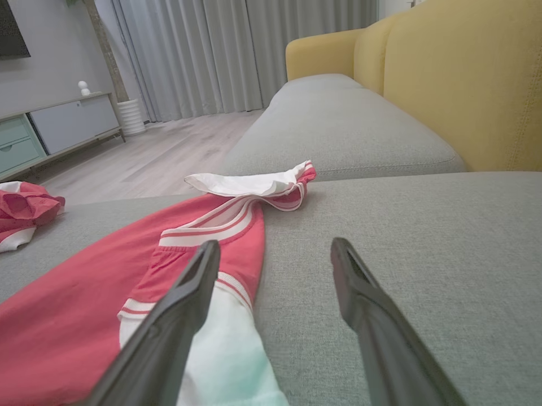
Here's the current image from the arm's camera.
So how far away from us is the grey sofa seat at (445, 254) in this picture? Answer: 0.234 m
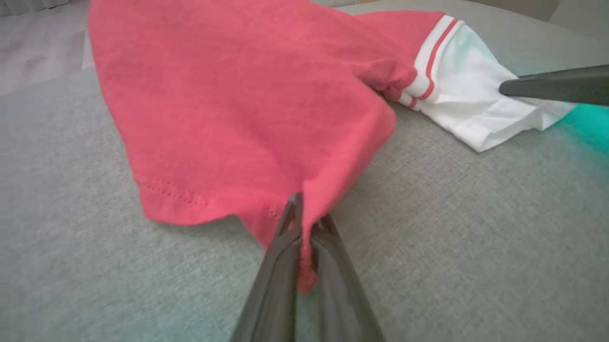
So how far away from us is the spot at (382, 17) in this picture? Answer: 0.192 m
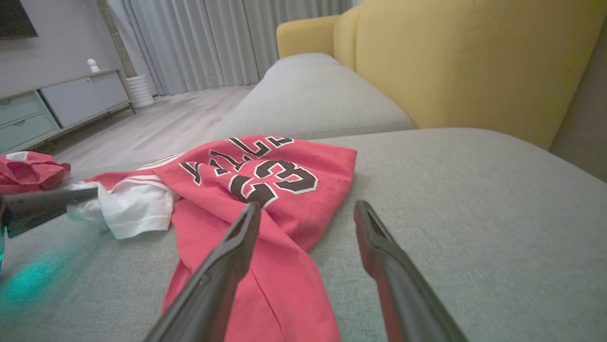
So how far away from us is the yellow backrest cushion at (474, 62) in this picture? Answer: 0.457 m
